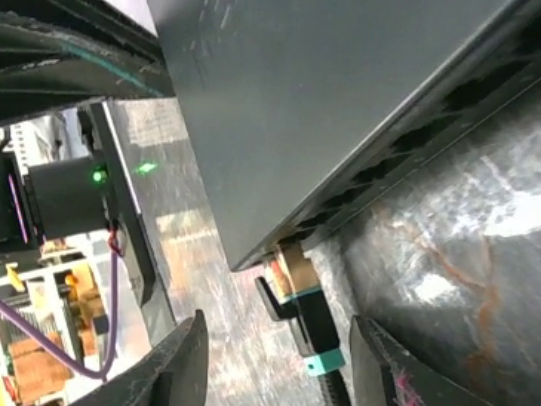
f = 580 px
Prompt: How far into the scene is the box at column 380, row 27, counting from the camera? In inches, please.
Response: Around 3.1 in.

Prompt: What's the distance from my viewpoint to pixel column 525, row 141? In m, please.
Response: Looks like 0.090 m.

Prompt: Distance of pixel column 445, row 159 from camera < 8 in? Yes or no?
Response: yes

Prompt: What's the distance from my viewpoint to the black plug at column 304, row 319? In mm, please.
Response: It's roughly 146 mm from the lens.

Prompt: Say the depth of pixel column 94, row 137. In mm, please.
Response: About 503 mm.

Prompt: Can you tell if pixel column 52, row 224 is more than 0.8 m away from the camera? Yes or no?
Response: no

